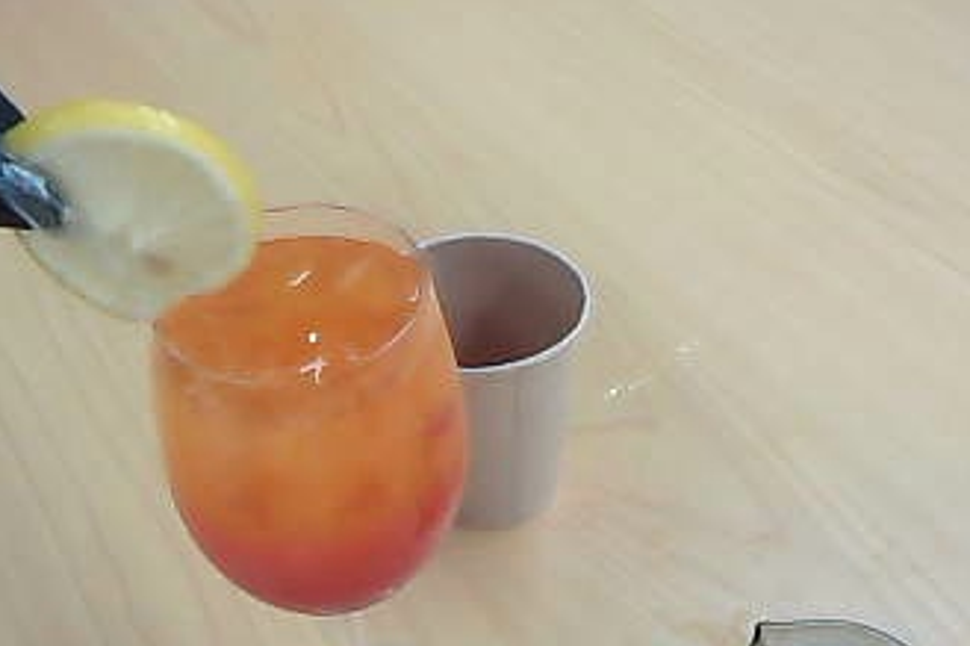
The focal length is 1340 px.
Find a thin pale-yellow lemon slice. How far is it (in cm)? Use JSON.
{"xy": [137, 202], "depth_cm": 27.3}
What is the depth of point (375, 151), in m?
0.699
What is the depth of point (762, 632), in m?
0.394
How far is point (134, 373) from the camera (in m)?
0.584
